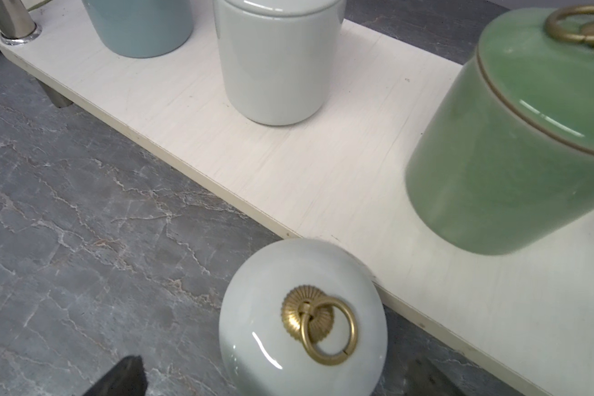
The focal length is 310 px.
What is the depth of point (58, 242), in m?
0.235
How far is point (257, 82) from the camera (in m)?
0.182
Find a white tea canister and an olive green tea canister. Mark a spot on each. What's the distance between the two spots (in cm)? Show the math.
White tea canister: pixel (306, 373), depth ≈ 11.9 cm
Olive green tea canister: pixel (573, 106), depth ≈ 10.3 cm
Difference in the image plane ≈ 12.8 cm
Depth difference = 11.9 - 10.3 = 1.6 cm
Distance = √(difference in the image plane² + depth difference²) = √(12.8² + 1.6²) = 12.9 cm
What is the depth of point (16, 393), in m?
0.187
